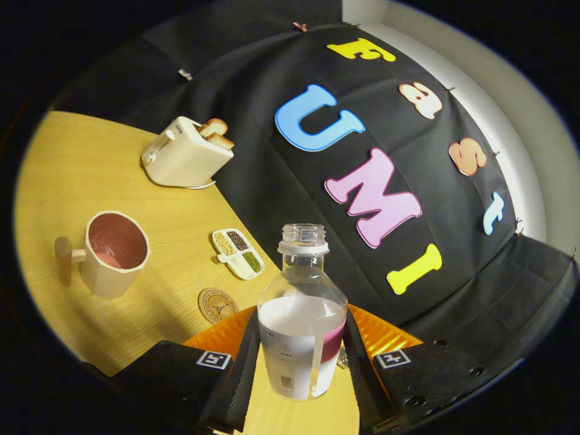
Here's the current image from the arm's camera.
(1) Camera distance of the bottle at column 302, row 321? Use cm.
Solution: 9.5 cm
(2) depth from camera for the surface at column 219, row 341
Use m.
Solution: 0.084 m
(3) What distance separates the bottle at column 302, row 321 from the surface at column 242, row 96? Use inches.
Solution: 37.8 in
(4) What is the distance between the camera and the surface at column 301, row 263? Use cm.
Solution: 11.5 cm
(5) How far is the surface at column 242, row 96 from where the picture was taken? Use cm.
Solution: 71.8 cm
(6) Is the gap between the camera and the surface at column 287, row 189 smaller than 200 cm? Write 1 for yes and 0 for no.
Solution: 1
